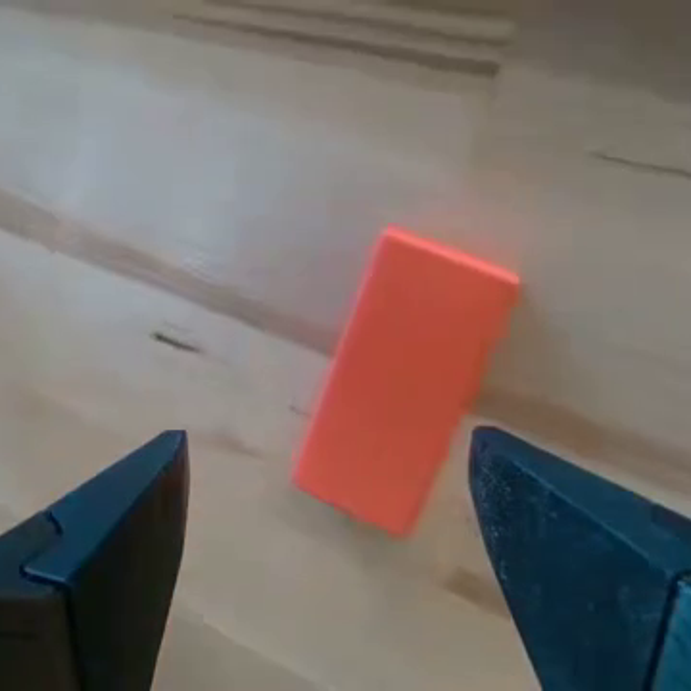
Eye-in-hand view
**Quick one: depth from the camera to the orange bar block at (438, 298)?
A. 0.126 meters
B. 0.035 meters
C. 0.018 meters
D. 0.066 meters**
A.

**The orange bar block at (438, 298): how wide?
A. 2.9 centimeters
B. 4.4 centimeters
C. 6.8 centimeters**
A.

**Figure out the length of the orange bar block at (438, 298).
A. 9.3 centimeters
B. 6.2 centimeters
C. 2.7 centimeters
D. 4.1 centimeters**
B.

